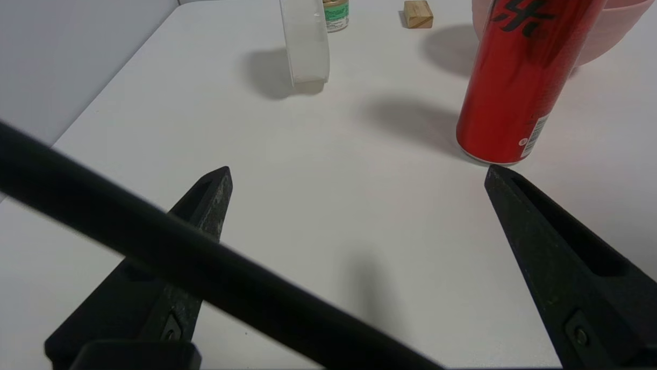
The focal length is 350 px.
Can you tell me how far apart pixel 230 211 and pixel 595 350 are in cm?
20.5

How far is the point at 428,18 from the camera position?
42.9 centimetres

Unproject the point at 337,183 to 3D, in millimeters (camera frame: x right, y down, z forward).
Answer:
(7, -1, 249)

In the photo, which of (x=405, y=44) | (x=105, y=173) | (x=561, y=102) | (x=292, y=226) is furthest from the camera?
(x=405, y=44)

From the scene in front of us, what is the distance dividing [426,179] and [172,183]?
186mm

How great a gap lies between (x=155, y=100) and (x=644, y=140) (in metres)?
0.43

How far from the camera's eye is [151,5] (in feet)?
1.57

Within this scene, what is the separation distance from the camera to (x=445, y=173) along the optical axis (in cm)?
25.0

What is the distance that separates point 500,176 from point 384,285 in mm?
99

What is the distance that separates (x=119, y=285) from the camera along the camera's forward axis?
2.77 inches

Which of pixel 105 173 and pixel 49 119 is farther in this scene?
pixel 49 119

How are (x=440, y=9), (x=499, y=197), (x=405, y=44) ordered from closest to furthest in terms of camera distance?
(x=499, y=197) → (x=405, y=44) → (x=440, y=9)

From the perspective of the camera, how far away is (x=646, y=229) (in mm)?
205

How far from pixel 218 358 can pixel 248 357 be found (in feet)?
0.05

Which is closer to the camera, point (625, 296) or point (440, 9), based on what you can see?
point (625, 296)

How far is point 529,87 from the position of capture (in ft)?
0.68

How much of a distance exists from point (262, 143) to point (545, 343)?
0.753ft

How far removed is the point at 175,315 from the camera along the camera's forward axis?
0.07 meters

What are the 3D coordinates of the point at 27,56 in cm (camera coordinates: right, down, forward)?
(-25.0, -10.7, 28.7)

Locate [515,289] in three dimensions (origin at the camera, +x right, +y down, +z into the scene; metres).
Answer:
(0.100, 0.056, 0.184)

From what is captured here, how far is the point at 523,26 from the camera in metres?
0.19

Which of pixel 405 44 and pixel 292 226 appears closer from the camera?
pixel 292 226

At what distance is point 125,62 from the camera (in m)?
0.41
